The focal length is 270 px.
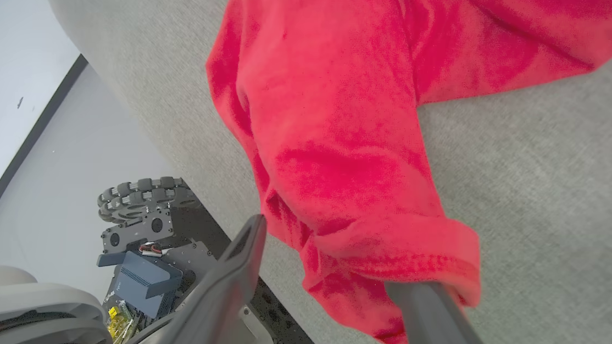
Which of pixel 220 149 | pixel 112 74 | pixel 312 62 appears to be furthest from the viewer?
pixel 112 74

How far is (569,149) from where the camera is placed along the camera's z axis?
0.120 m

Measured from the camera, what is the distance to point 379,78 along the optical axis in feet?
0.367

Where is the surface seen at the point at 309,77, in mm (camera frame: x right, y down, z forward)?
(1, -38, 110)

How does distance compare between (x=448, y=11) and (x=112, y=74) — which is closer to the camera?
(x=448, y=11)

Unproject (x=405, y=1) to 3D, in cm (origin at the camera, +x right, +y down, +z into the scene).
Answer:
(4.5, -7.6, 12.1)

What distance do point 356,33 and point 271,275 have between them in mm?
160

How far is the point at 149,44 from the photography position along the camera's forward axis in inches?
9.19

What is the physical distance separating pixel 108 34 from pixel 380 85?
28.0 centimetres

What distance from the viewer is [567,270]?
0.390ft

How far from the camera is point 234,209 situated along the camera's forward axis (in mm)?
198

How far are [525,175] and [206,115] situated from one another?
19.9 cm

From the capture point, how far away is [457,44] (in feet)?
0.395

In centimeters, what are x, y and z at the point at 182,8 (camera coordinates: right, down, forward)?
(-9.9, -13.0, 21.9)

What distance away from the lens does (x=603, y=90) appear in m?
0.116

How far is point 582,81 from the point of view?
0.392 ft

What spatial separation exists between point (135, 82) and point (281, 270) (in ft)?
0.665

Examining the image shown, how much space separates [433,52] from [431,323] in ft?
0.366

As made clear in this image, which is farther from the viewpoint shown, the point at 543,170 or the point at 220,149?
the point at 220,149

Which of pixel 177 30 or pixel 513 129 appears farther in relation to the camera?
pixel 177 30

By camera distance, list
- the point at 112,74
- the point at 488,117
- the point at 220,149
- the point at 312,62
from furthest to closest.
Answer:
the point at 112,74, the point at 220,149, the point at 488,117, the point at 312,62

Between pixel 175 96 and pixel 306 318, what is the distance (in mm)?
192

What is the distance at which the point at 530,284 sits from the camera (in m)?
0.124
